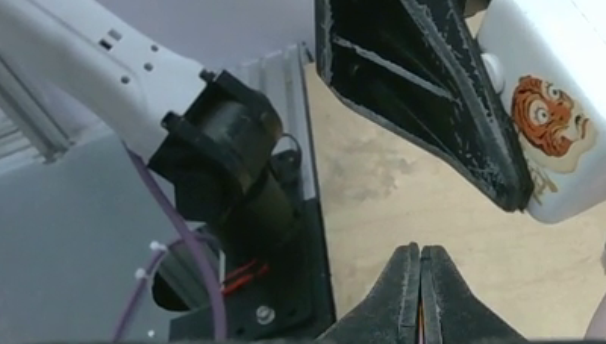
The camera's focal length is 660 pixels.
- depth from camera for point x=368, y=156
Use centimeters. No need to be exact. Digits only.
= 60
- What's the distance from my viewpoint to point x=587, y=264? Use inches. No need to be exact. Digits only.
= 17
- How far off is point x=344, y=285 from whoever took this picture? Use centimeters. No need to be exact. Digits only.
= 51
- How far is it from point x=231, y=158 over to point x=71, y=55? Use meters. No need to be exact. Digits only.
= 0.12
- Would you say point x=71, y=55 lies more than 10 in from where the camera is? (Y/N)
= Y
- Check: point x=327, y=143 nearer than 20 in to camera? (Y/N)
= N
